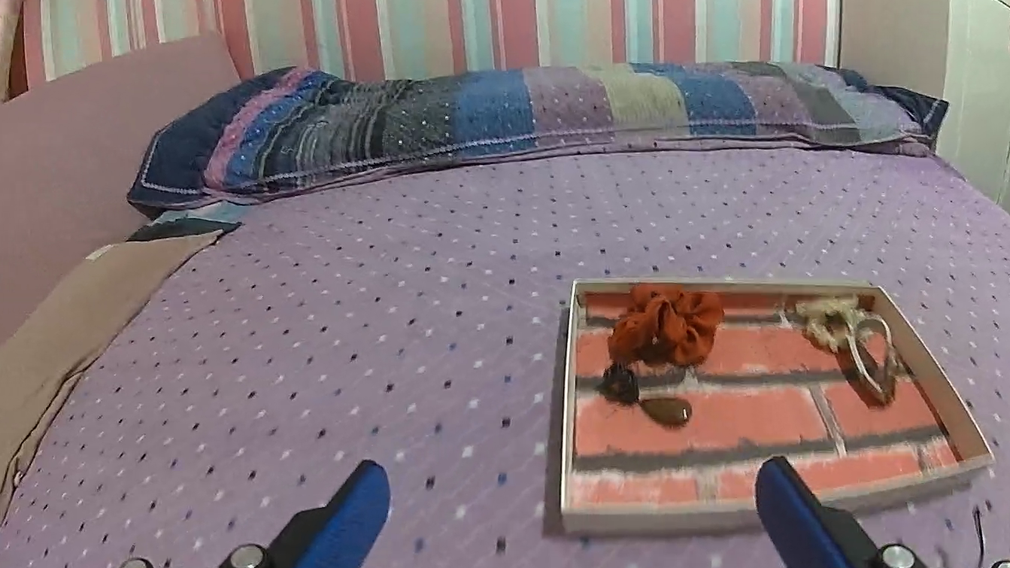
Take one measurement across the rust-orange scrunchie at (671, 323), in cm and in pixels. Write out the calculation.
Physical size ≈ 7.1 cm
Opposite edges: (664, 363), (667, 284)
Apparent size = √((667 - 664)² + (363 - 284)²) = 79 px
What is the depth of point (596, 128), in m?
0.891
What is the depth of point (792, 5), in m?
1.226
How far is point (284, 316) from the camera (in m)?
0.488
